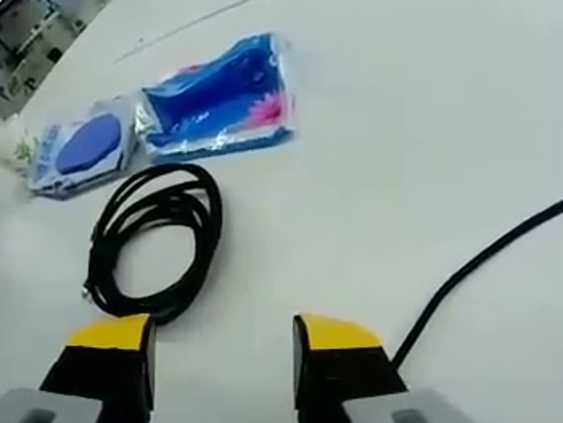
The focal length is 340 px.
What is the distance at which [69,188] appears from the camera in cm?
29.3

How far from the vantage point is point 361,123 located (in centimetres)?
19.6

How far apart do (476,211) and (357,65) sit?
0.137 meters

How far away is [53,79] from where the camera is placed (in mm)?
669

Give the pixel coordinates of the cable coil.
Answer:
(152, 238)

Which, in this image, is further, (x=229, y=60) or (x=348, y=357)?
(x=229, y=60)

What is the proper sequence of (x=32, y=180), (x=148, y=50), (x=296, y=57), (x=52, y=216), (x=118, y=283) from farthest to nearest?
(x=148, y=50), (x=32, y=180), (x=52, y=216), (x=296, y=57), (x=118, y=283)

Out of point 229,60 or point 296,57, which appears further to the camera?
point 296,57

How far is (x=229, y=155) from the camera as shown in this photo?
231mm

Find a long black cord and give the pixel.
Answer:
(521, 229)

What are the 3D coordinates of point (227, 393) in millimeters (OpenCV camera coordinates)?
(-22, 89, 146)

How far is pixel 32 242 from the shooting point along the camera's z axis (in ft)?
0.964

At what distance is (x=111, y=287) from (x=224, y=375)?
9.5 centimetres

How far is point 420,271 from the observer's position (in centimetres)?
14.1

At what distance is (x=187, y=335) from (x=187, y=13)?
1.503 feet

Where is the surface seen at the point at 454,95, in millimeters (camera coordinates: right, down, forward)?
(106, -63, 175)

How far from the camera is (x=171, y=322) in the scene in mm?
179

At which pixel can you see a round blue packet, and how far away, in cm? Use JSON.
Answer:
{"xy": [84, 150], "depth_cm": 31.2}

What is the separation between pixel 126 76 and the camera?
15.92 inches

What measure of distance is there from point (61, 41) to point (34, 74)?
25.91 inches

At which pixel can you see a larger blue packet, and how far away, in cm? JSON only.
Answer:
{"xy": [221, 98], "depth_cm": 24.9}
